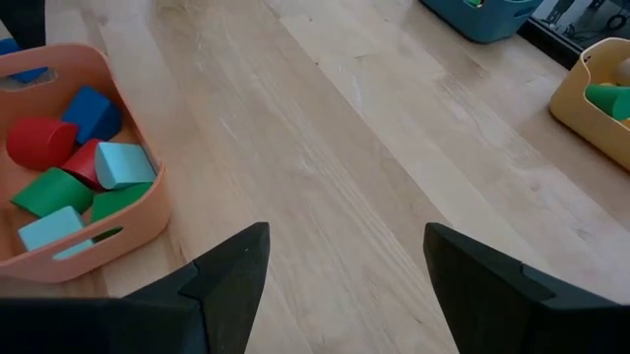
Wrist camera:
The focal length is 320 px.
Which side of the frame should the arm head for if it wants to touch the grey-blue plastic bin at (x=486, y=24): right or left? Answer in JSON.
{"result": "right"}

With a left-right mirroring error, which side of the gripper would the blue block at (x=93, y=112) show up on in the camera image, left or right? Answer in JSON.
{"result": "right"}

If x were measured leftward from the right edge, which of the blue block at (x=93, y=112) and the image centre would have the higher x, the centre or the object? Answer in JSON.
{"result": "the object"}

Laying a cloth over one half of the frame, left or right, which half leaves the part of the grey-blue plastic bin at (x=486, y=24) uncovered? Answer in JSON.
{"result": "left"}

